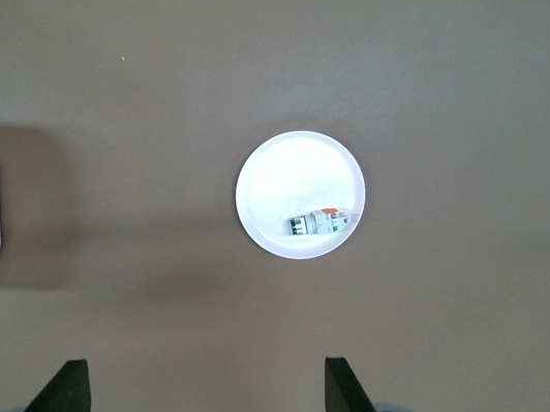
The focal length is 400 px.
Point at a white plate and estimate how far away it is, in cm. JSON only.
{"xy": [299, 172], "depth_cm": 58.1}
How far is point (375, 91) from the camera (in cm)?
56.2
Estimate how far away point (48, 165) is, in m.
0.60
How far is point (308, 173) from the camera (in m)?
0.58
